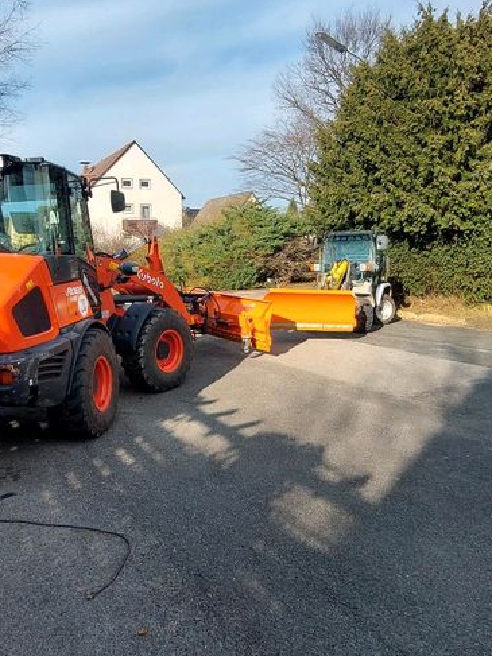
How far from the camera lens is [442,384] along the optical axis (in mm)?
7408

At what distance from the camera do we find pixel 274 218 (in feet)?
69.7

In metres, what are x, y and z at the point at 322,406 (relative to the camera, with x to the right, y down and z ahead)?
(0.80, 0.83, 6.43)

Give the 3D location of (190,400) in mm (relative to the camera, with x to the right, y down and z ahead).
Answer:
(-657, 818, 6610)

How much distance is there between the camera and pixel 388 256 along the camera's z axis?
16.1 metres

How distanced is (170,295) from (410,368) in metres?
3.49

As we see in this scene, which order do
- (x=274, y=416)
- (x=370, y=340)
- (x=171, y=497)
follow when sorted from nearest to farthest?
(x=171, y=497)
(x=274, y=416)
(x=370, y=340)

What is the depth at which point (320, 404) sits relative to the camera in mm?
6487

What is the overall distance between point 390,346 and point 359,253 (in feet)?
11.1

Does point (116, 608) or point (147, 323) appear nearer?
point (116, 608)

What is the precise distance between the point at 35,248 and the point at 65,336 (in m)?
0.99

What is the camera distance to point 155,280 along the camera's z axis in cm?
750

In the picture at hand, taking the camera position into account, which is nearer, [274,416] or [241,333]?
[274,416]

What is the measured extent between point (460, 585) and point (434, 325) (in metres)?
10.5

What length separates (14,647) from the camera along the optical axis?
2552mm

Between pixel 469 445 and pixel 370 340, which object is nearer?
pixel 469 445

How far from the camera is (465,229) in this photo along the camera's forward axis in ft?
47.9

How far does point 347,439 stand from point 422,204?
1072 cm

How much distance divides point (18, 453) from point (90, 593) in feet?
7.38

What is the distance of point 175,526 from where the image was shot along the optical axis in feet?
12.1

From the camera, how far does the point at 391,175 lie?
14.9m

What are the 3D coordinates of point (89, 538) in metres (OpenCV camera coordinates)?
(-0.97, 1.28, 3.52)

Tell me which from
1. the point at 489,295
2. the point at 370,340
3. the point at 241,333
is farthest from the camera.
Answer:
the point at 489,295
